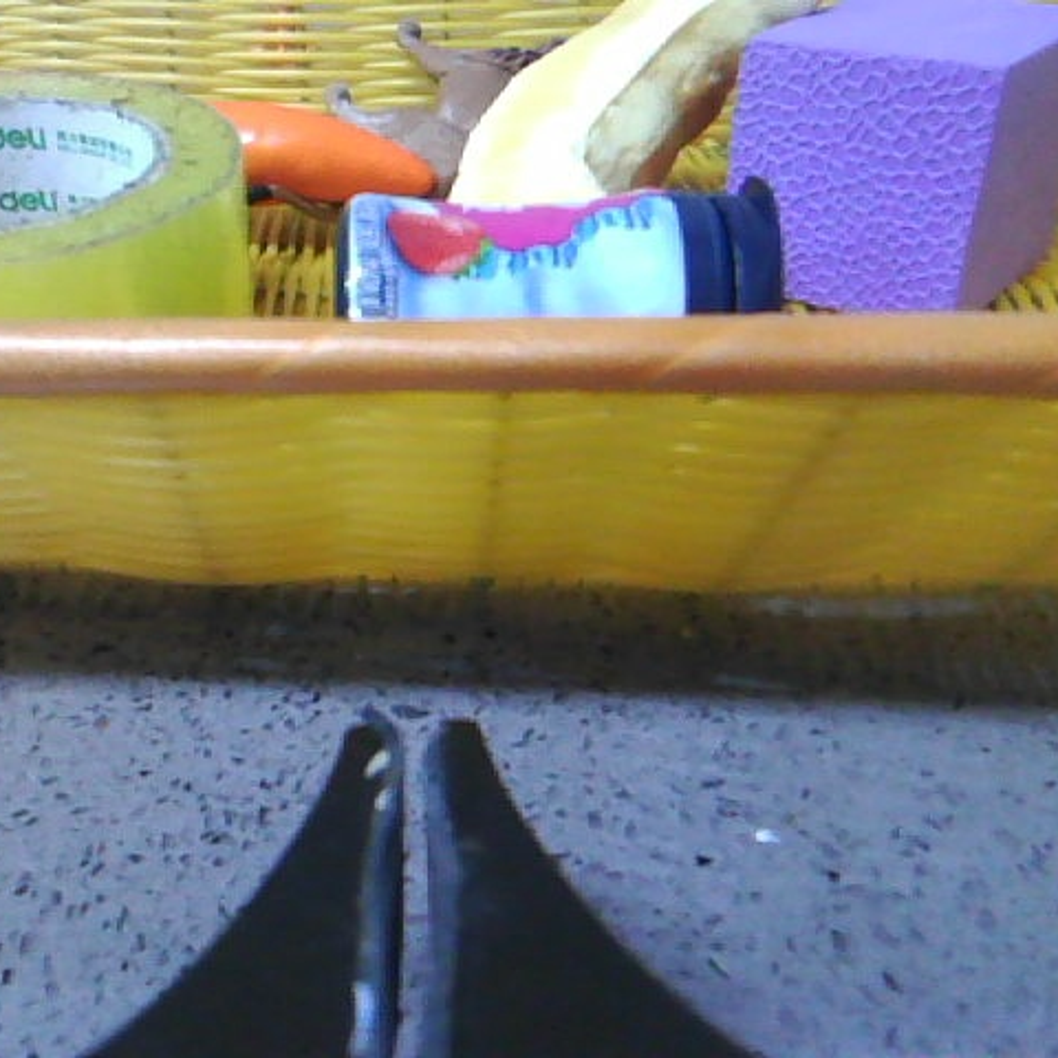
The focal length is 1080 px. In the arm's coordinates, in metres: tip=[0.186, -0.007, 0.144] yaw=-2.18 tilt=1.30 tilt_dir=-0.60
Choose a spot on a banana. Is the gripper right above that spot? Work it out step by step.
Banana: pixel (613, 87)
Spot straight below the gripper: (415, 992)
Offset right in the picture ≈ 0.057 m
Offset up in the picture ≈ 0.207 m
Picture right, in the arm's axes = (cos(yaw), sin(yaw)) = (cos(-2.18), sin(-2.18)) = (-0.572, -0.820)
Picture up, in the arm's axes = (-sin(yaw), cos(yaw)) = (0.820, -0.572)
Move = offset right × picture right + offset up × picture up = 0.057 × (-0.572, -0.820) + 0.207 × (0.820, -0.572) = (0.137, -0.165) m
New position = tip + move = (0.186, -0.007) + (0.137, -0.165) = (0.323, -0.172) m
Length of the move = √(0.137² + (-0.165)²) = 0.214 m
Lined up (within 0.02 m)? 0.214 ≥ 0.02, so no
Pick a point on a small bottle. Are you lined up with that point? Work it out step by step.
Small bottle: pixel (558, 254)
Spot straight below the gripper: (415, 992)
Offset right in the picture ≈ 0.030 m
Offset up in the picture ≈ 0.110 m
Picture right, in the arm's axes = (cos(yaw), sin(yaw)) = (cos(-2.18), sin(-2.18)) = (-0.572, -0.820)
Picture up, in the arm's axes = (-sin(yaw), cos(yaw)) = (0.820, -0.572)
Move = offset right × picture right + offset up × picture up = 0.030 × (-0.572, -0.820) + 0.110 × (0.820, -0.572) = (0.073, -0.088) m
New position = tip + move = (0.186, -0.007) + (0.073, -0.088) = (0.259, -0.095) m
Length of the move = √(0.073² + (-0.088)²) = 0.114 m
Lined up (within 0.02 m)? 0.114 ≥ 0.02, so no
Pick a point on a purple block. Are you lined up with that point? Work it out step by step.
Purple block: pixel (913, 144)
Spot straight below the gripper: (415, 992)
Offset right in the picture ≈ 0.114 m
Offset up in the picture ≈ 0.160 m
Picture right, in the arm's axes = (cos(yaw), sin(yaw)) = (cos(-2.18), sin(-2.18)) = (-0.572, -0.820)
Picture up, in the arm's axes = (-sin(yaw), cos(yaw)) = (0.820, -0.572)
Move = offset right × picture right + offset up × picture up = 0.114 × (-0.572, -0.820) + 0.160 × (0.820, -0.572) = (0.066, -0.185) m
New position = tip + move = (0.186, -0.007) + (0.066, -0.185) = (0.252, -0.192) m
Length of the move = √(0.066² + (-0.185)²) = 0.196 m
Lined up (within 0.02 m)? 0.196 ≥ 0.02, so no
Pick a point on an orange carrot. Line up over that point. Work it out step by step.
Orange carrot: pixel (325, 150)
Spot straight below the gripper: (415, 992)
Offset right in the picture ≈ -0.018 m
Offset up in the picture ≈ 0.218 m
Picture right, in the arm's axes = (cos(yaw), sin(yaw)) = (cos(-2.18), sin(-2.18)) = (-0.572, -0.820)
Picture up, in the arm's axes = (-sin(yaw), cos(yaw)) = (0.820, -0.572)
Move = offset right × picture right + offset up × picture up = -0.018 × (-0.572, -0.820) + 0.218 × (0.820, -0.572) = (0.189, -0.110) m
New position = tip + move = (0.186, -0.007) + (0.189, -0.110) = (0.375, -0.117) m
Length of the move = √(0.189² + (-0.110)²) = 0.219 m
Lined up already (within 0.02 m)? 0.219 ≥ 0.02, so no
